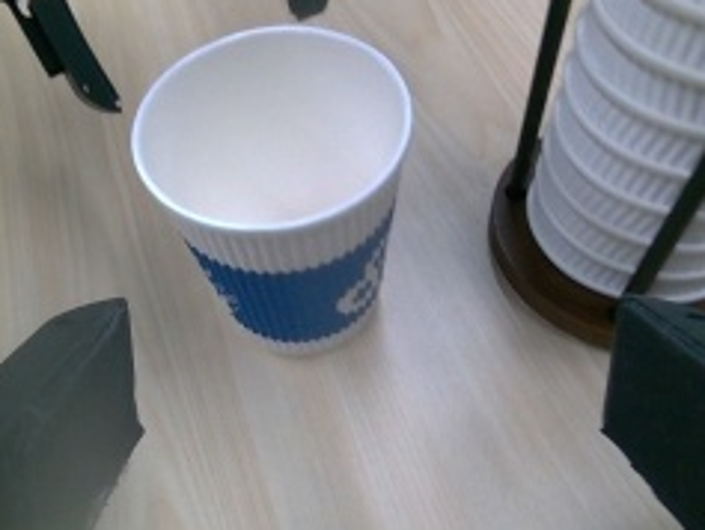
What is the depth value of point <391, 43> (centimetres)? ~34.0 centimetres
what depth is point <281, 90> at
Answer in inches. ~8.4 inches
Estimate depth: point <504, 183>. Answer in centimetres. ~26.6 centimetres
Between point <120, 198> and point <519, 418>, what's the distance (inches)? ~7.6 inches
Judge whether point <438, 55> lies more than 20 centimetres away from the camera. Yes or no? yes
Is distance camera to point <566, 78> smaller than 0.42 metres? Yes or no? yes
